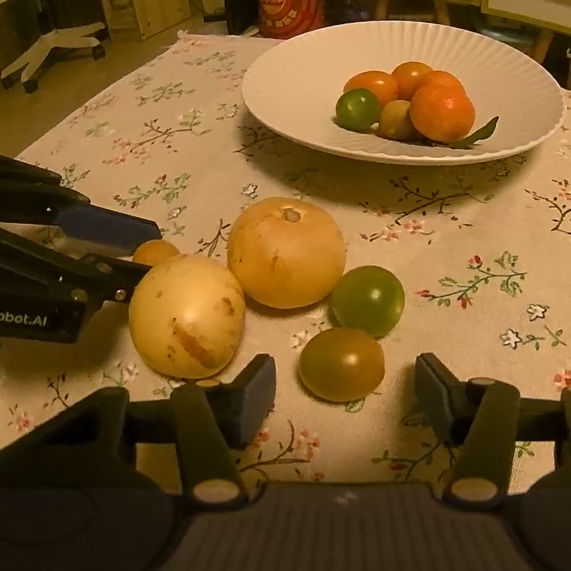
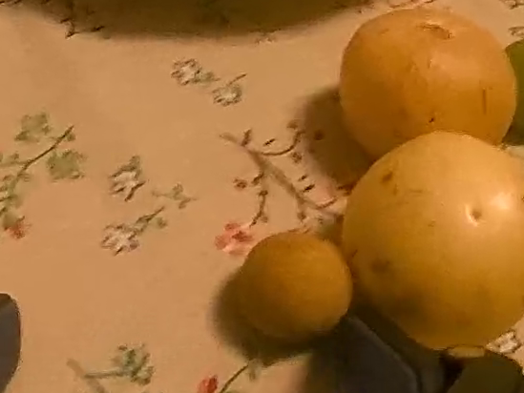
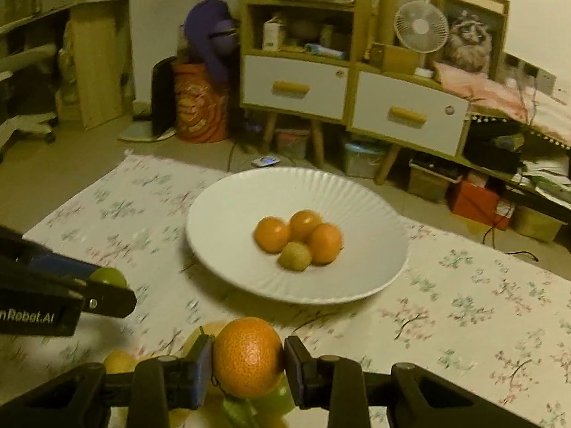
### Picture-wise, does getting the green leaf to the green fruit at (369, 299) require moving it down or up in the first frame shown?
down

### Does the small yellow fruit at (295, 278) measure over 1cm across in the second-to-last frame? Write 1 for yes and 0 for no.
1

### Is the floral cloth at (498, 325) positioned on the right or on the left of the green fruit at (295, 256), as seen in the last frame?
right

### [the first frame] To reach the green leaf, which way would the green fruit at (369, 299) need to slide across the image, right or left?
right

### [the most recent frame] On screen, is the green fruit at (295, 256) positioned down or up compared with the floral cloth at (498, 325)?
up

